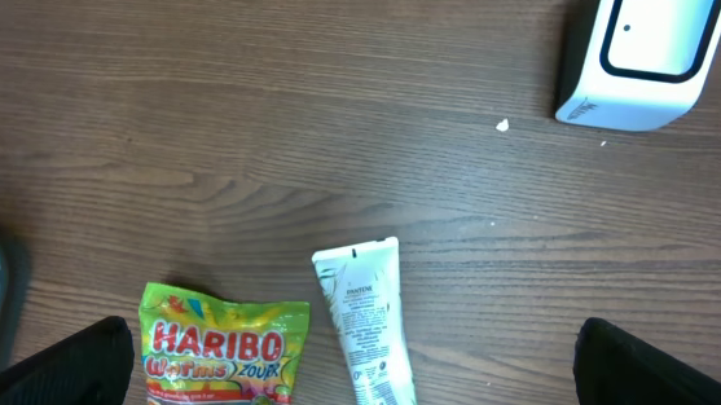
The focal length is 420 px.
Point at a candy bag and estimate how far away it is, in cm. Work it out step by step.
Pixel: (220, 347)
Edges: (143, 354), (300, 354)
Span in the image = 300 - 143 = 157 px
Real span: about 12.9 cm
Distance = focal length * real span / span in the image = 420 * 12.9 / 157 = 34.5 cm
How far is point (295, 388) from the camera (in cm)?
37.5
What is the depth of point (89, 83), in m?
0.411
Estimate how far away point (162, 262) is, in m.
0.392
